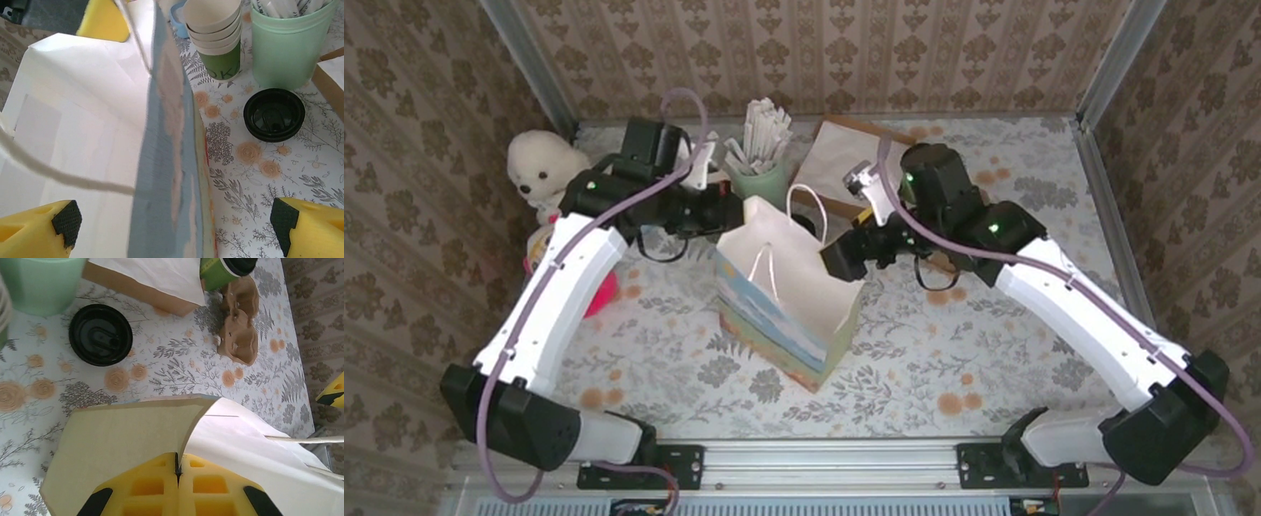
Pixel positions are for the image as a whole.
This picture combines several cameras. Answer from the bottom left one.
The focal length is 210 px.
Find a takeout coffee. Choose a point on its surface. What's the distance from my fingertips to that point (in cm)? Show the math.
Where the fingertips would meet: at (177, 463), depth ≈ 9.4 cm
Takeout coffee: at (223, 270), depth ≈ 38.3 cm
Ahead = object depth - fingertip depth = 38.3 - 9.4 = 28.9 cm
Right of the fingertips ≈ 8.9 cm
Down from the fingertips ≈ -25.0 cm
Distance = sqrt(ahead^2 + right^2 + down^2) = sqrt(28.9^2 + 8.9^2 + (-25.0)^2) = 39.2 cm
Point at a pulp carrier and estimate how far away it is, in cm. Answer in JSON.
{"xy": [239, 322], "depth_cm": 45.8}
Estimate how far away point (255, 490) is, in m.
0.06
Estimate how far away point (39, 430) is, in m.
0.28
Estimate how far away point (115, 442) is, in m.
0.15
